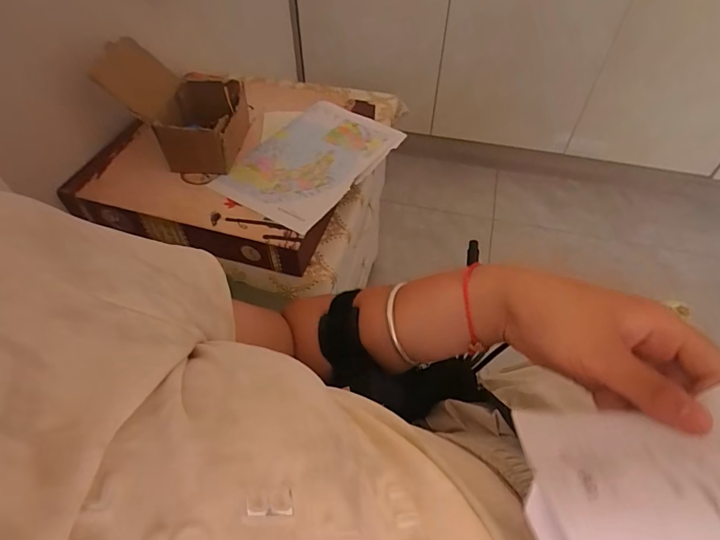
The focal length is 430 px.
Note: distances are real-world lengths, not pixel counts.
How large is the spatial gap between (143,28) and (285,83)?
1.071 ft

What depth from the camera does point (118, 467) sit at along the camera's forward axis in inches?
4.94

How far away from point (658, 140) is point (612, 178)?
144 millimetres

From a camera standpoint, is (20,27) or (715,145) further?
(715,145)

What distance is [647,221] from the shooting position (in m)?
1.286

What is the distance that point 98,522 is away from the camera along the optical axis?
11.5 cm

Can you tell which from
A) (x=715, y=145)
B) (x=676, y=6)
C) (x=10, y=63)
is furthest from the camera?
(x=715, y=145)

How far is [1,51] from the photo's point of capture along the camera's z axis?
411 mm

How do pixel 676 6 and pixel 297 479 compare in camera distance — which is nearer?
pixel 297 479

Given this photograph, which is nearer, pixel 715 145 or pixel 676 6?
pixel 676 6

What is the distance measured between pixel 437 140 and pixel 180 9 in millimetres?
766

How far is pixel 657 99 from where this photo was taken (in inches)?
44.92

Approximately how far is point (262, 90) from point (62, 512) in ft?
2.393

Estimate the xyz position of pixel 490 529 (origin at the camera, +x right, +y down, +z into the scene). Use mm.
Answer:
(58, 115, 191)

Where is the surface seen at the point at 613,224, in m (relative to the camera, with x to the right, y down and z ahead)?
(0.776, -0.140, 1.324)

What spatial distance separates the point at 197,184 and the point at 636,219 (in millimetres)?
1266

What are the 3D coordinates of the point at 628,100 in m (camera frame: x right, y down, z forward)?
(0.733, -0.464, 1.183)

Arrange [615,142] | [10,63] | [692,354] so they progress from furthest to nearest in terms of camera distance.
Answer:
1. [615,142]
2. [10,63]
3. [692,354]

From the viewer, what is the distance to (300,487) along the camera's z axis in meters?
0.139

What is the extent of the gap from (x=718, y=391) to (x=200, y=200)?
0.542 meters

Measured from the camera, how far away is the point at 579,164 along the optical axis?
1283mm

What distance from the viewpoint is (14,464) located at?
111 millimetres

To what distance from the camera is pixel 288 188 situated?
558 mm
